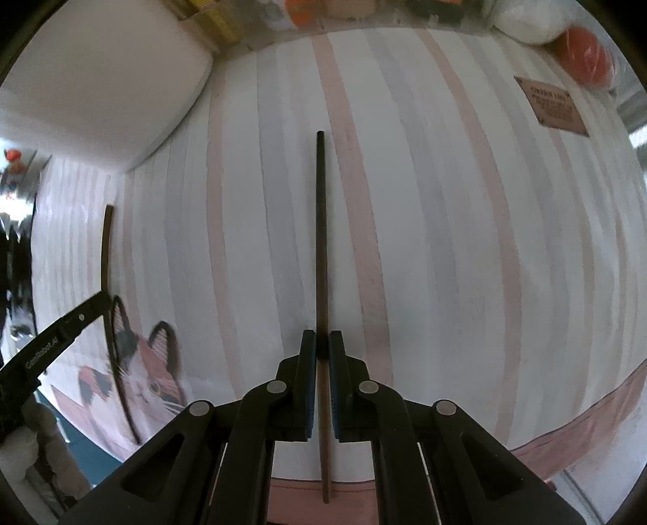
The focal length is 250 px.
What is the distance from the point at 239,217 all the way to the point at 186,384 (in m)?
0.119

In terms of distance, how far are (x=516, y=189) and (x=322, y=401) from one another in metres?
0.161

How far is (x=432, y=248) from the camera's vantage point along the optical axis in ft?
0.382

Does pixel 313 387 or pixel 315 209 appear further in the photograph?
pixel 315 209

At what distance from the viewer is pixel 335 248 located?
0.124 metres

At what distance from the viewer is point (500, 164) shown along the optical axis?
0.346 ft

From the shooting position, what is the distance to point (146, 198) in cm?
15.2

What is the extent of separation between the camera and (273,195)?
130 millimetres

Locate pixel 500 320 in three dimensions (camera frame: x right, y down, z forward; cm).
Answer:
(9.4, 2.4, 10.7)

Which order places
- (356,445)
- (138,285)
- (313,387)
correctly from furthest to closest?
(138,285), (356,445), (313,387)

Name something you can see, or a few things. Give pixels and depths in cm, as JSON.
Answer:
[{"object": "striped tablecloth", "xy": [445, 242], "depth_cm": 11.5}]

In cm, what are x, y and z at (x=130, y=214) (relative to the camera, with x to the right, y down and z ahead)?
(-15.9, -5.0, 15.6)

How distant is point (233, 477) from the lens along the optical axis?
4.2cm

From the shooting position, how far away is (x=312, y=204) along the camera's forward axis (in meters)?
0.126

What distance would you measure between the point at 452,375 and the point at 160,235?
0.203 meters

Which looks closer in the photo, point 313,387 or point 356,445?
point 313,387

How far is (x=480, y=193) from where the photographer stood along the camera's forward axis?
0.109 m

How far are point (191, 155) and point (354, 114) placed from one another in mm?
114
